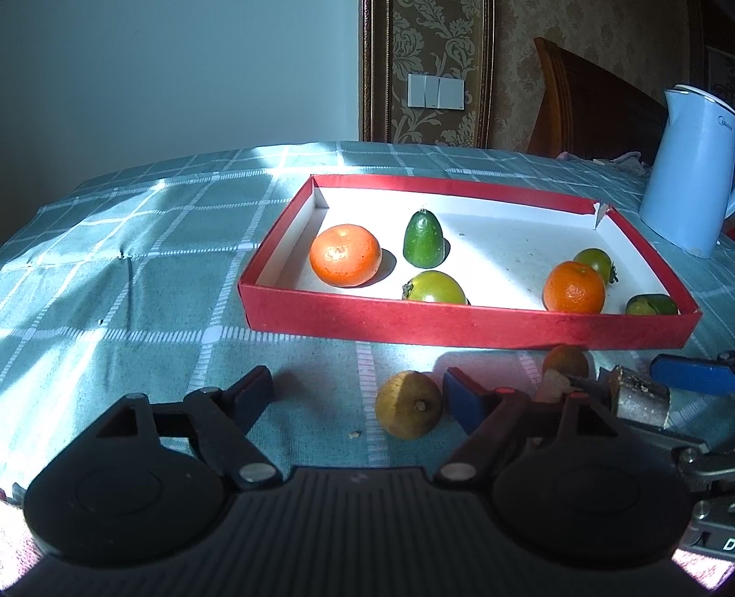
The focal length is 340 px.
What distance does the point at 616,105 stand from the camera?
3.148 ft

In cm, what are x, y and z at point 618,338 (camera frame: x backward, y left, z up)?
(-16.5, -16.0, -2.9)

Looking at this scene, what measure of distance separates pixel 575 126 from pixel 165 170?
119.2cm

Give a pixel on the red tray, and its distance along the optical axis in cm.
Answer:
[468, 322], 16.6 cm

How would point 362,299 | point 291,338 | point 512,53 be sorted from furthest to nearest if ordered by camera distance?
point 512,53 → point 291,338 → point 362,299

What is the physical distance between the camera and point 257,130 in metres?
0.747

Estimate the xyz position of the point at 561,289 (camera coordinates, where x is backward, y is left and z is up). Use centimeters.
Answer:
(-18.5, -12.5, 0.1)

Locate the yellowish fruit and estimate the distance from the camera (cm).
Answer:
[408,404], 13.0 cm

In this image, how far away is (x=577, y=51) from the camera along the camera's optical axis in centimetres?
86.8

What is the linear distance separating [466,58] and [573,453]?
988 millimetres

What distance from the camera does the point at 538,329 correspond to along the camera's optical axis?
0.164 meters

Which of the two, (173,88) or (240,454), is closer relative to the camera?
(240,454)

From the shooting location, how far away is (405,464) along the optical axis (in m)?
0.129

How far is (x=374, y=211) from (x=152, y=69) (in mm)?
713

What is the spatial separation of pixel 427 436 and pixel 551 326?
0.088 meters

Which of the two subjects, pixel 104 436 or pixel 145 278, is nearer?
pixel 104 436

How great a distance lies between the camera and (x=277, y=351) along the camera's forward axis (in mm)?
182

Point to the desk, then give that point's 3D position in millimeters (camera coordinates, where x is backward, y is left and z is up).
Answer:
(138, 285), at (-230, 172, 4)

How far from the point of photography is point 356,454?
5.24 inches

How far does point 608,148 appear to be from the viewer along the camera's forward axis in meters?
1.009
